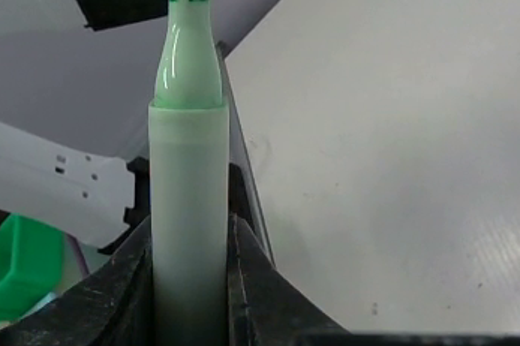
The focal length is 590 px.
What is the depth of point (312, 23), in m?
0.628
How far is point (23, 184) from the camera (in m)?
0.435
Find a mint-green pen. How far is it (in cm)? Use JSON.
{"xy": [186, 110], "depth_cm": 10.0}
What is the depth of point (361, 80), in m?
0.540
